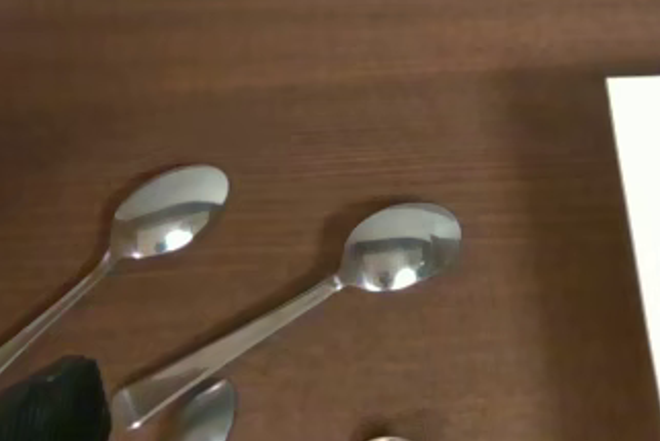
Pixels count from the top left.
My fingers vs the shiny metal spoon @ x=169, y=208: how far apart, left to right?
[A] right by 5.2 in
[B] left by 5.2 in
B
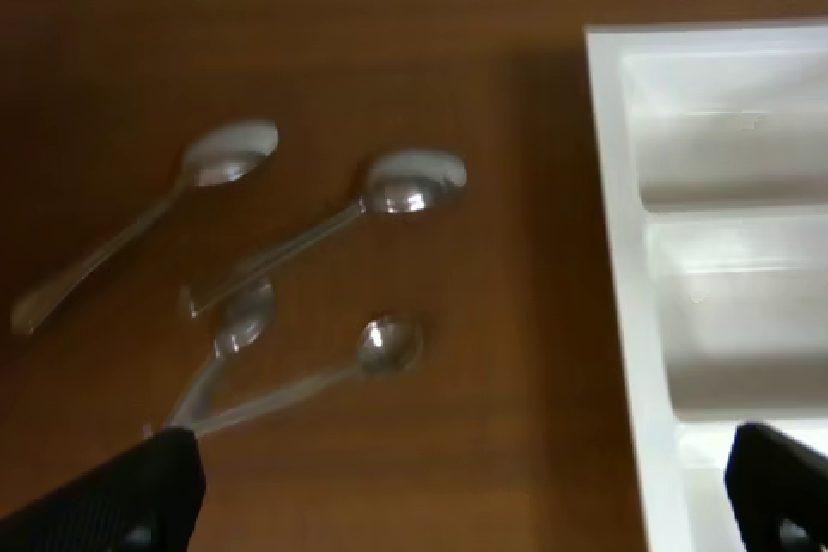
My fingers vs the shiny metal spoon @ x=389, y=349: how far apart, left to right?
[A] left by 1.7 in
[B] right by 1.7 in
A
